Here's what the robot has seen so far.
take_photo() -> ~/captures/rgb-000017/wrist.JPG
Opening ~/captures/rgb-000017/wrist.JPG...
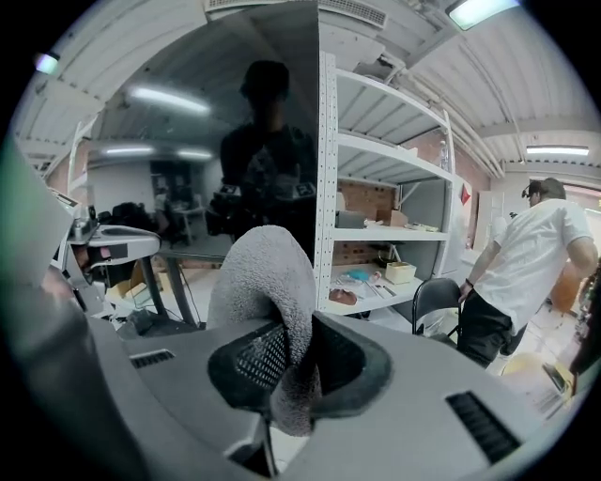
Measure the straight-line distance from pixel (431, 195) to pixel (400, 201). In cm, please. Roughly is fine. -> 36 cm
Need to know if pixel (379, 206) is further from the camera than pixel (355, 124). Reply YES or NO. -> YES
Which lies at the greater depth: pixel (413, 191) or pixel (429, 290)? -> Pixel (413, 191)
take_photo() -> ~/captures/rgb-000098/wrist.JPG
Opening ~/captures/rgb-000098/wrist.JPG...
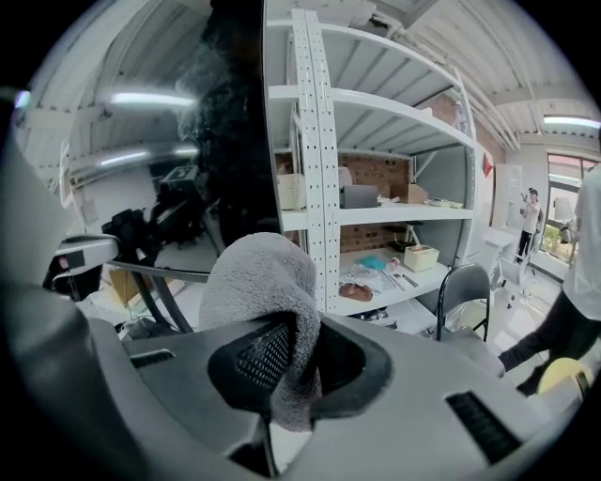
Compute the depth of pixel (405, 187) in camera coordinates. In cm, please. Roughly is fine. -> 72 cm
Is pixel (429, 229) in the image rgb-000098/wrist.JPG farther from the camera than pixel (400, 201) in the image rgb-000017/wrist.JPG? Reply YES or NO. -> NO
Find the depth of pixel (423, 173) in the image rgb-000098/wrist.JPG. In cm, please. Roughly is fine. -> 96 cm
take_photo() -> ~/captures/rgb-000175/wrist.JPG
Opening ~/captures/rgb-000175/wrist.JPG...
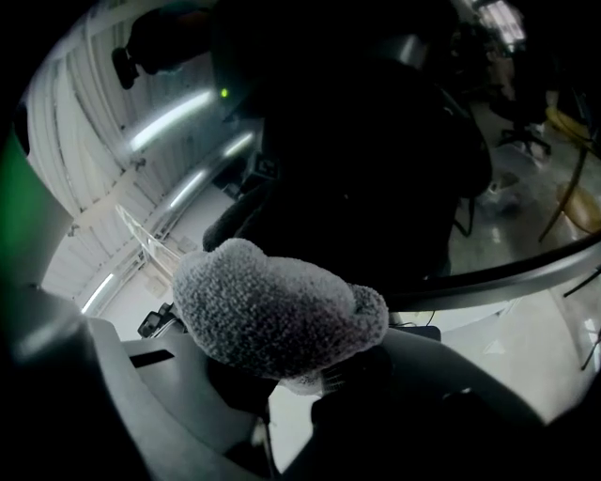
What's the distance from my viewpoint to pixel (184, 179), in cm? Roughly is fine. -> 285 cm
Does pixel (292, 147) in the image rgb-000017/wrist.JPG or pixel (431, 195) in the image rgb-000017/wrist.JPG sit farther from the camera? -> Pixel (431, 195) in the image rgb-000017/wrist.JPG
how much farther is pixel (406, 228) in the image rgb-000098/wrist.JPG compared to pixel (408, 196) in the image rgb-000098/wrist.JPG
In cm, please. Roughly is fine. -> 52 cm
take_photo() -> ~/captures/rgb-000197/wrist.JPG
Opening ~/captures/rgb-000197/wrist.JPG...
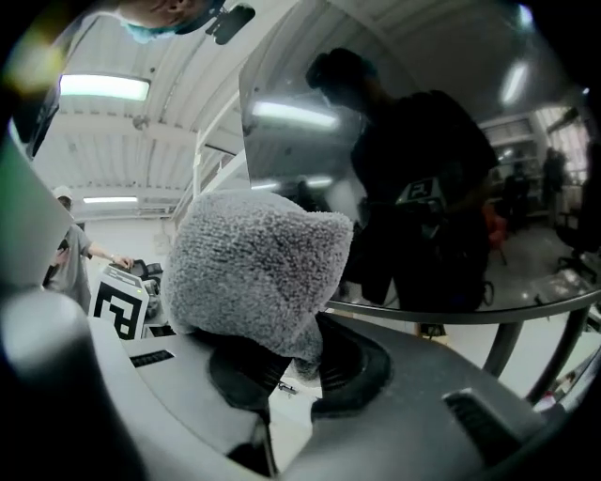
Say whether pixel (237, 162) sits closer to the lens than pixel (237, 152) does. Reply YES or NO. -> YES
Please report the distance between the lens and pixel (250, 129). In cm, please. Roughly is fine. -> 27 cm
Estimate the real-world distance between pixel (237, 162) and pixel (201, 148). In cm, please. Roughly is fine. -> 65 cm
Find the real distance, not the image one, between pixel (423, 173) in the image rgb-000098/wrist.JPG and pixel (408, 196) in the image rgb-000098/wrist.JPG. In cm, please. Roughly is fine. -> 60 cm
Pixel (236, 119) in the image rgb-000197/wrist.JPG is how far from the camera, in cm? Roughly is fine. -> 64 cm
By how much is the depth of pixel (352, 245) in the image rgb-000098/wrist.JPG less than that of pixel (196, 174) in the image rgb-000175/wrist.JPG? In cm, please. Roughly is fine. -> 177 cm
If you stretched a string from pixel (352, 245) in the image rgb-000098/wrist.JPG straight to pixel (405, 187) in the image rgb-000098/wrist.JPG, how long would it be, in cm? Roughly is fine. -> 68 cm
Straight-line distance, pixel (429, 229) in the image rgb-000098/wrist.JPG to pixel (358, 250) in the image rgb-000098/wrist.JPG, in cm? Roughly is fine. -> 69 cm
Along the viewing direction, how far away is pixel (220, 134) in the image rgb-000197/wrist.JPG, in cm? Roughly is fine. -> 71 cm
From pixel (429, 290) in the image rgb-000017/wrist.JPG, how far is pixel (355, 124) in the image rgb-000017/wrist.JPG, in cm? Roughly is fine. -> 138 cm
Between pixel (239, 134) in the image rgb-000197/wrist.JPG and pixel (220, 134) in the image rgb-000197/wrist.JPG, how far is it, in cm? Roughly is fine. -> 13 cm
